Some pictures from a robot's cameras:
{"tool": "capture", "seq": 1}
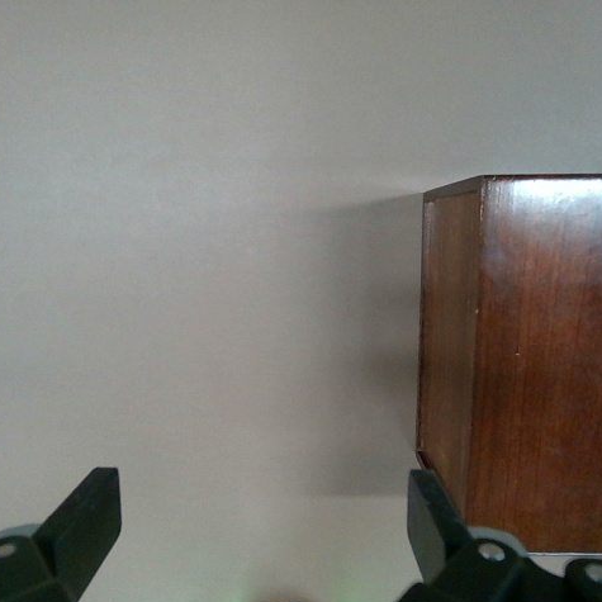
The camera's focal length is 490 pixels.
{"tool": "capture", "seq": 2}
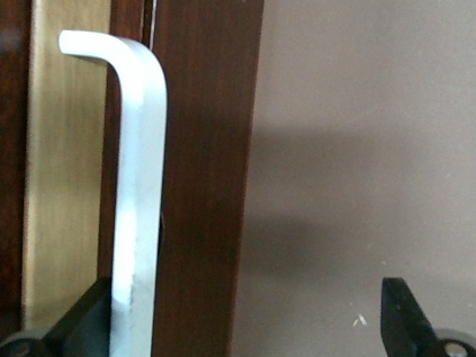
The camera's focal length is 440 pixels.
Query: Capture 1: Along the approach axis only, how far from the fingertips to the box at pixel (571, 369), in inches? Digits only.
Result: 10.2
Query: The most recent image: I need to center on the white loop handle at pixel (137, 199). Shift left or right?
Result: left
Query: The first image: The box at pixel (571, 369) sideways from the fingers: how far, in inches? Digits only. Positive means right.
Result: 9.9
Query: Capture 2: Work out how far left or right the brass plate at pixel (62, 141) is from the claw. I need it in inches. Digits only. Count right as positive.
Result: -2.4
